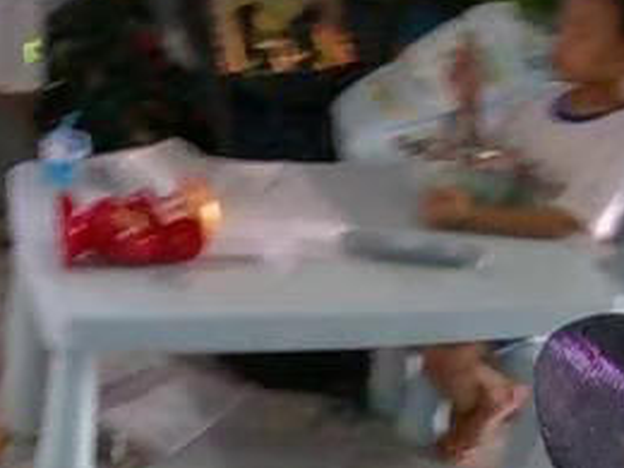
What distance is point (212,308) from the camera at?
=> 102.3 cm
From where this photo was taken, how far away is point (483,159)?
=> 139.5 cm
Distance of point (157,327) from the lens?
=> 98.6 cm
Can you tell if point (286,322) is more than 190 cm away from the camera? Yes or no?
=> no
